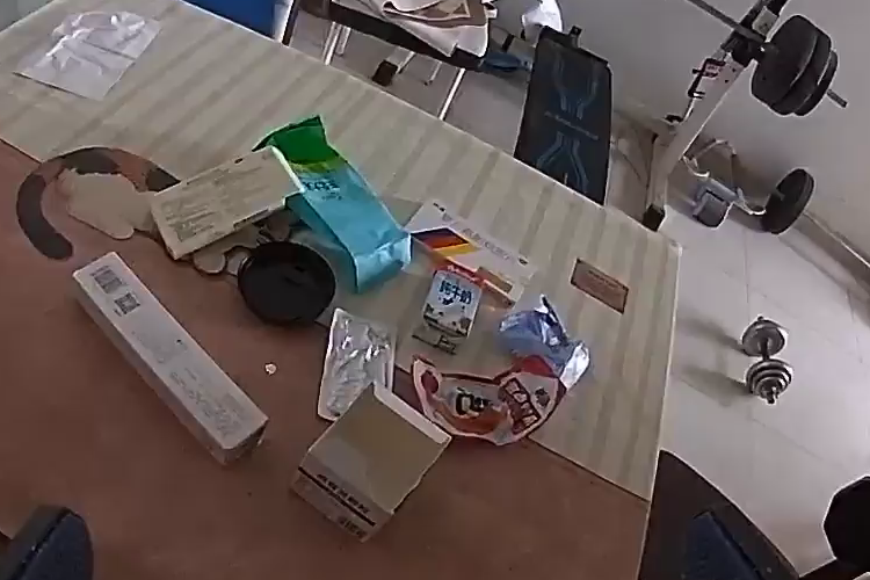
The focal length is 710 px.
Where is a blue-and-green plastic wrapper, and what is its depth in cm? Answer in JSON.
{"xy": [339, 208], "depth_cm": 69.4}
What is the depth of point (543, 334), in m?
0.713
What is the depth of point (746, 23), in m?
1.935
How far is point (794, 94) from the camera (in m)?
1.834
